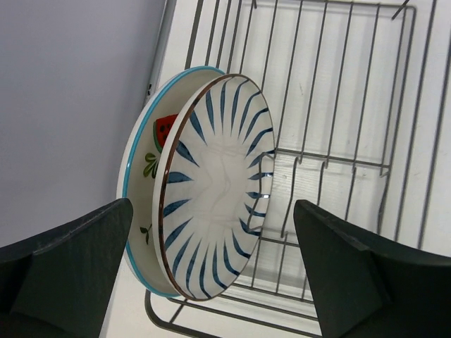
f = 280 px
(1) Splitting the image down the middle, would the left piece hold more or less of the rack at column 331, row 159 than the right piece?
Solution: less
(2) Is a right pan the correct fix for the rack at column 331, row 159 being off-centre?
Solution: yes
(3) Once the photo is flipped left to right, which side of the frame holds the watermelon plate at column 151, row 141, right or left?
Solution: right
